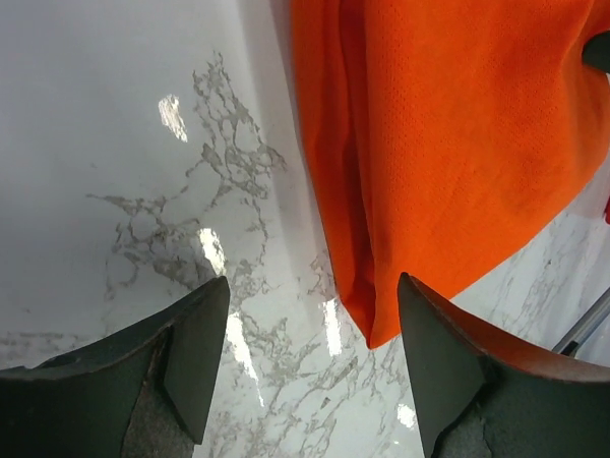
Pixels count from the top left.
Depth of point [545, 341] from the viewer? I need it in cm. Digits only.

53.1

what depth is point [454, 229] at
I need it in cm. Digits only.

16.7

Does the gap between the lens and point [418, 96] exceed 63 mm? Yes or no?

yes

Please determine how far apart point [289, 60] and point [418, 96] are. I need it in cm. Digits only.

4.6

